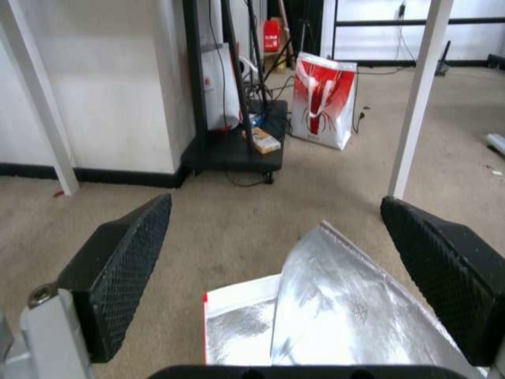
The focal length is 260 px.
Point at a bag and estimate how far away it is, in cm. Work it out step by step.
Pixel: (325, 91)
Endpoints: (293, 98), (353, 104)
Span in the image = sqrt((353 - 293)^2 + (104 - 98)^2) = 60 px
Real span: about 28.7 cm
Distance from the camera = focal length * real span / span in the image = 260 * 28.7 / 60 = 124.4 cm
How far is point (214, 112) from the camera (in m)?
1.11
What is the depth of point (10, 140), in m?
1.07
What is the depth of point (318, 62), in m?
1.21
